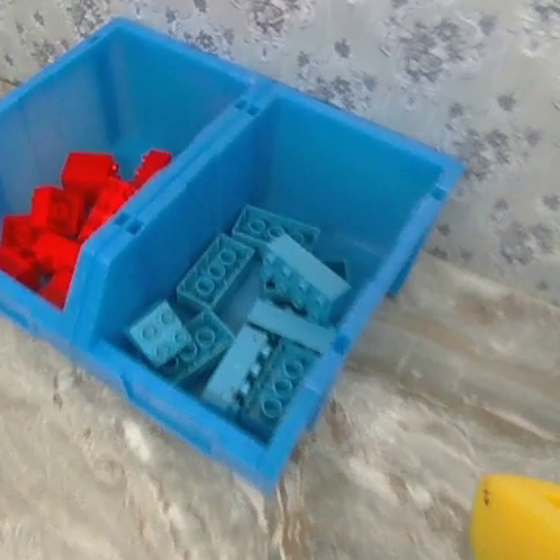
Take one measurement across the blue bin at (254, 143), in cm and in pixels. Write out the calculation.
Actual size ≈ 24.6 cm
Opposite edges: (78, 359), (256, 76)
Apparent size = √((256 - 78)² + (359 - 76)²) = 334 px
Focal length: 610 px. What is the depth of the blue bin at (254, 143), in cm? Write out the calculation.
Distance = focal length × actual size / apparent size = 610 × 24.6 / 334 = 44.9 cm
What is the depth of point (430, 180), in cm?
41.7
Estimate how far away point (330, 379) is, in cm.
32.1
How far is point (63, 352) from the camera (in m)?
0.42
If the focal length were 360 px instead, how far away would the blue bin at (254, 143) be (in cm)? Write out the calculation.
Distance = focal length × actual size / apparent size = 360 × 24.6 / 334 = 26.5 cm
